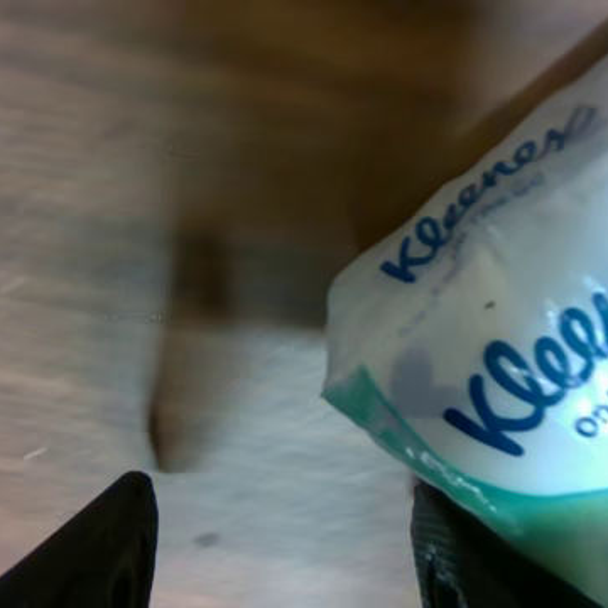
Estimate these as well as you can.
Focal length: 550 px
**Give the fingertip-relative position of the packet at (581, 326), gripper frame.
[A] right: 0.031 metres; up: 0.045 metres; back: 0.021 metres [B] right: 0.031 metres; down: 0.045 metres; back: 0.021 metres [C] left: 0.031 metres; down: 0.045 metres; back: 0.021 metres [D] left: 0.031 metres; up: 0.045 metres; back: 0.021 metres**
[A]

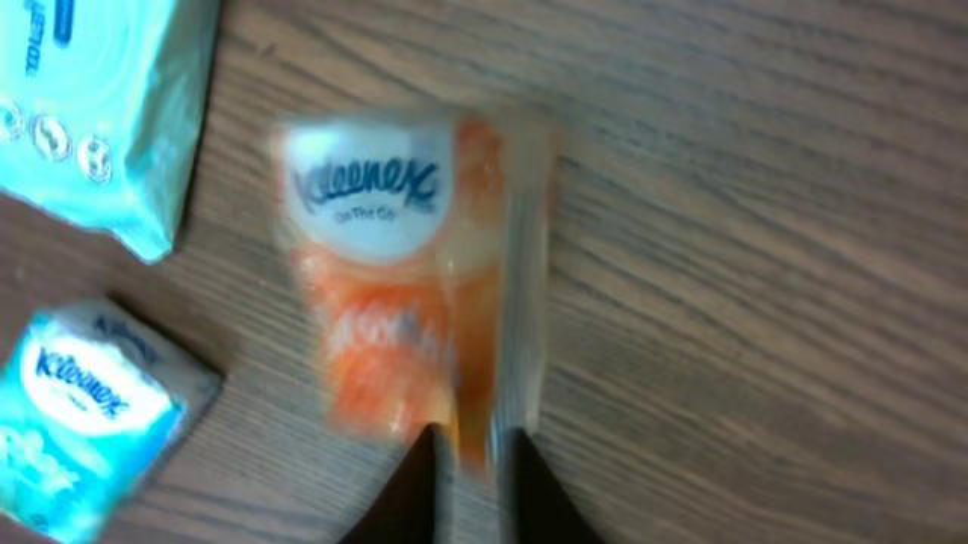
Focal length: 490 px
**Give the fingertip-relative position of the packet at (106, 59), gripper frame.
[A] right: 0.102 metres; up: 0.068 metres; forward: 0.072 metres [B] left: 0.102 metres; up: 0.068 metres; forward: 0.072 metres [C] right: 0.102 metres; down: 0.068 metres; forward: 0.072 metres [D] left: 0.102 metres; down: 0.068 metres; forward: 0.072 metres**
[B]

